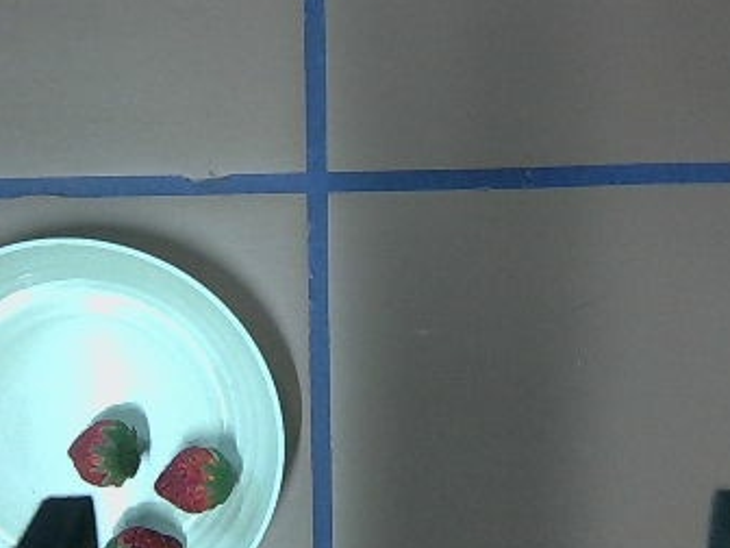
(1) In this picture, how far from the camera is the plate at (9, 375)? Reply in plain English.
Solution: Looks like 48.2cm.
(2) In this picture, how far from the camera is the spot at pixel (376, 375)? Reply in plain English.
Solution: Looks like 49.3cm.
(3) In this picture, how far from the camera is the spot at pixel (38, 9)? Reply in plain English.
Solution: Looks like 46.2cm.
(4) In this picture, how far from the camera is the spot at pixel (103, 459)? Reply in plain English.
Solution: Looks like 46.0cm.
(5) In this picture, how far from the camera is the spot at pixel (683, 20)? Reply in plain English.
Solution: Looks like 46.9cm.
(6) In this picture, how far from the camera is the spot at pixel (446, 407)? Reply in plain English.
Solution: Looks like 49.6cm.
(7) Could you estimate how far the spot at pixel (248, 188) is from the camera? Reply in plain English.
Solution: The spot at pixel (248, 188) sits about 47.7cm away.
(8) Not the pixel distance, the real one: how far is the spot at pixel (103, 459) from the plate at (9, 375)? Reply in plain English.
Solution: The distance is about 6.7cm.
